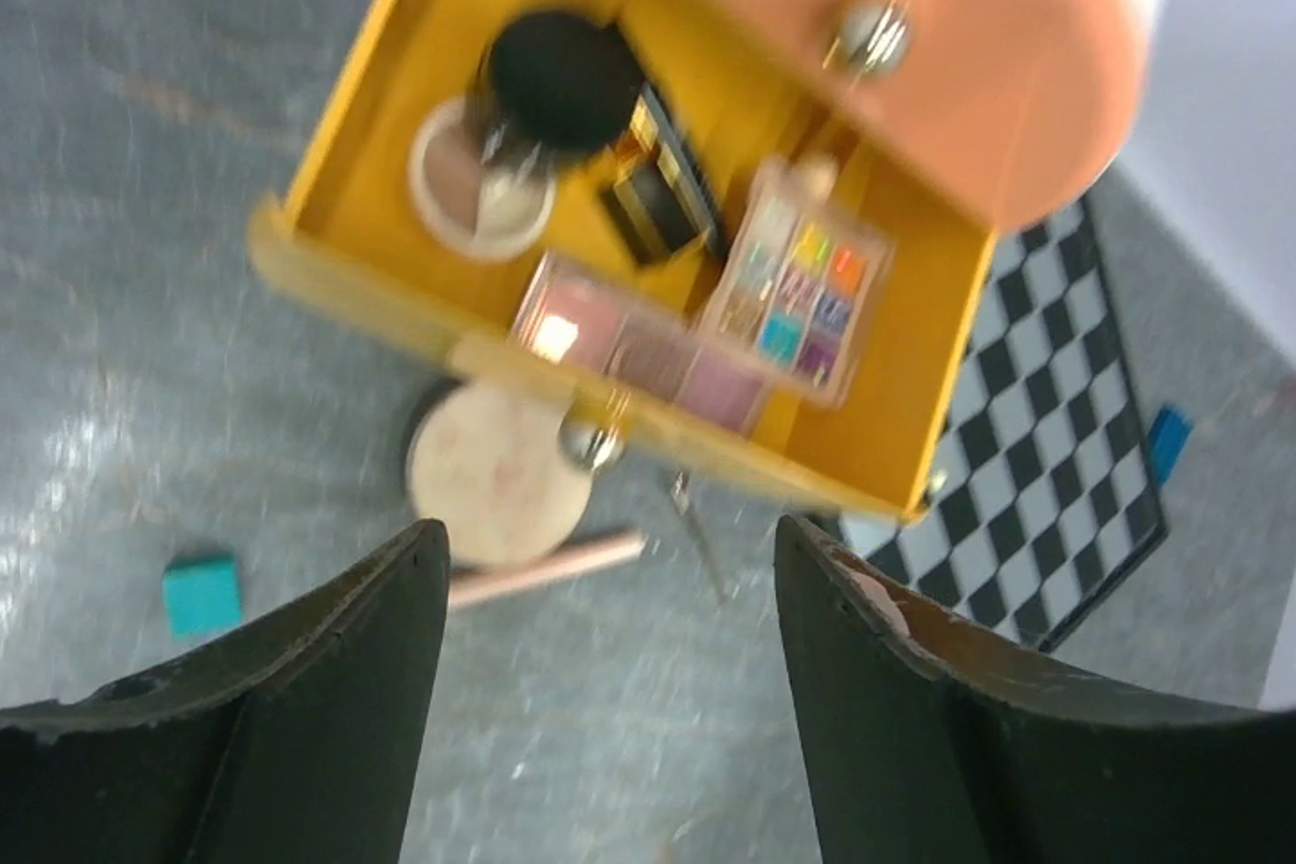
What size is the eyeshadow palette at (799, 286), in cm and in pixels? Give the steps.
Physical size: about 7.0 cm
Opposite edges: (766, 370), (831, 208)
Size in the image = sqrt((831 - 766)^2 + (370 - 208)^2) = 175 px
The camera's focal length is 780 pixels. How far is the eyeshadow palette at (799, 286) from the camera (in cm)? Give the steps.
Depth = focal length * physical size / size in the image = 780 * 7.0 / 175 = 31.2 cm
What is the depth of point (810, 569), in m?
0.118
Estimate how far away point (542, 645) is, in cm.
39.0
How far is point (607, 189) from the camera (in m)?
0.275
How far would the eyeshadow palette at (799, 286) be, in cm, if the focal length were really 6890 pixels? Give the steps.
Depth = focal length * physical size / size in the image = 6890 * 7.0 / 175 = 275.6 cm
